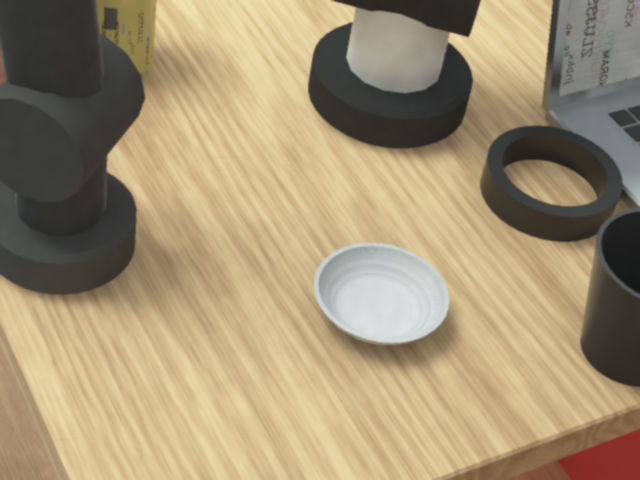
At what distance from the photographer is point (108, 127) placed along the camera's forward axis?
743 millimetres

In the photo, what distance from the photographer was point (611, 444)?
5.715 ft

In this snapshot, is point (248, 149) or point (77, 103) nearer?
point (77, 103)

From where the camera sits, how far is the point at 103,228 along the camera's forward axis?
80.0 cm

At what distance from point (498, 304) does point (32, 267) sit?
29.8 cm

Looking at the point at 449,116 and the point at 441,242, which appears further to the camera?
the point at 449,116

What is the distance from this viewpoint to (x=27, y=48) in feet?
2.29

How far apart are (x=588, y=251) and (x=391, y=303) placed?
158 mm

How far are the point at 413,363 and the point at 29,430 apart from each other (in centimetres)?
110.2

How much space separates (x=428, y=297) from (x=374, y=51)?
196 millimetres

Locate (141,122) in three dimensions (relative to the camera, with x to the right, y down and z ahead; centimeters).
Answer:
(-12.8, -8.4, 93.2)

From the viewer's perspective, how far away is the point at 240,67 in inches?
39.14

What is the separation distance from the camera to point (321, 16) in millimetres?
1058

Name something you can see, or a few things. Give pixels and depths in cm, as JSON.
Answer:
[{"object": "bowl", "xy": [381, 293], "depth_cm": 83.5}]

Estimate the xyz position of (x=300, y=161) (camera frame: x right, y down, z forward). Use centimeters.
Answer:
(-1.4, -5.6, 92.4)

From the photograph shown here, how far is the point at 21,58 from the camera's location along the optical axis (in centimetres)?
70.4

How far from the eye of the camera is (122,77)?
75.6 centimetres
